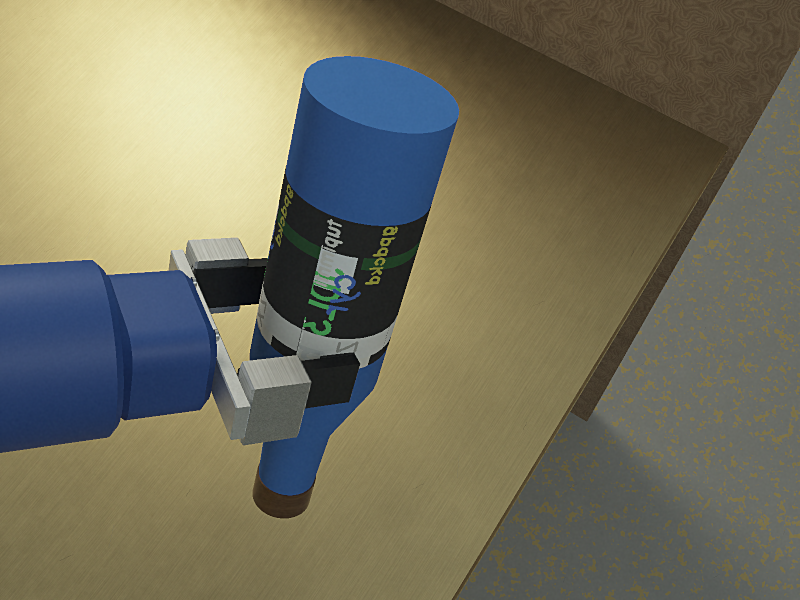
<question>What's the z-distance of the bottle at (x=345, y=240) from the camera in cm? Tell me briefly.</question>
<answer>Roughly 36.6 cm.</answer>
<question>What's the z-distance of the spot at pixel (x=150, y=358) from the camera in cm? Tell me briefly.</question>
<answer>Roughly 36.4 cm.</answer>
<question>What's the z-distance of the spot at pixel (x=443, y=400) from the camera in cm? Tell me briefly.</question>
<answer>Roughly 72.8 cm.</answer>
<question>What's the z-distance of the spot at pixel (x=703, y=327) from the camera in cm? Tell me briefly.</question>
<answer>Roughly 153.6 cm.</answer>
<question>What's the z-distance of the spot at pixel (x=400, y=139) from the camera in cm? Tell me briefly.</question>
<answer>Roughly 34.1 cm.</answer>
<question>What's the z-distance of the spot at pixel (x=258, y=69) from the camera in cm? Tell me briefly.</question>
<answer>Roughly 86.8 cm.</answer>
